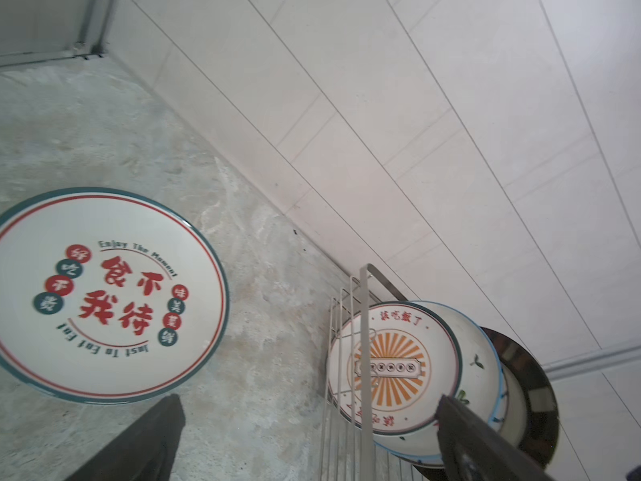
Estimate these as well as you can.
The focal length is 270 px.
- What's the z-distance of pixel (92,42) from the camera in cm?
- 41.6 centimeters from the camera.
- Estimate the camera's range to the sunburst plate located at (394,366). Give it in cm.
- 35.8 centimeters, roughly.
- Straight-line distance, pixel (83,81) to the sunburst plate located at (394,366) in cm?
- Looks like 54.4 centimeters.
- farther from camera: pixel (434,419) than pixel (390,104)?
- No
- Which is closer to where the photo was taken from, pixel (81,76) or pixel (587,179)?
- Closer: pixel (81,76)
- I want the depth gap: how far behind pixel (83,81) is pixel (474,223) in cm?
- Around 20.6 centimeters, I think.
